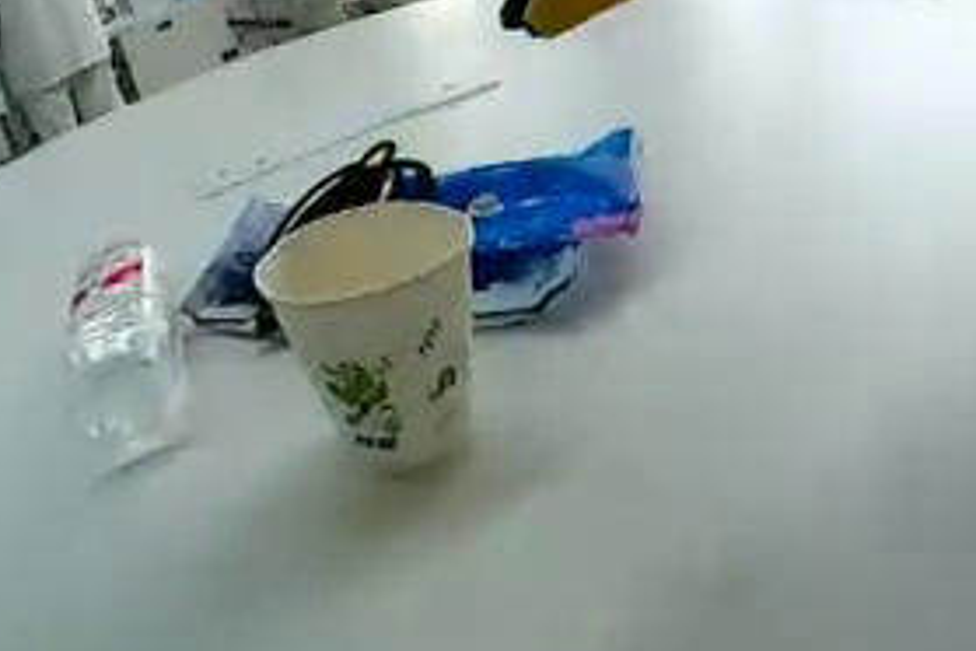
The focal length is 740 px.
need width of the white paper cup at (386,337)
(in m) Maybe 0.060 m.
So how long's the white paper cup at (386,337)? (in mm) About 92 mm, I think.
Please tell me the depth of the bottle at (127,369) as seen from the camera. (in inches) Estimated at 11.7 in.
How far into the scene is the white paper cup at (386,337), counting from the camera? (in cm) Roughly 22.9 cm from the viewpoint.
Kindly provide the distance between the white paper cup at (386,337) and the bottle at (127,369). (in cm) It's about 13.6 cm.
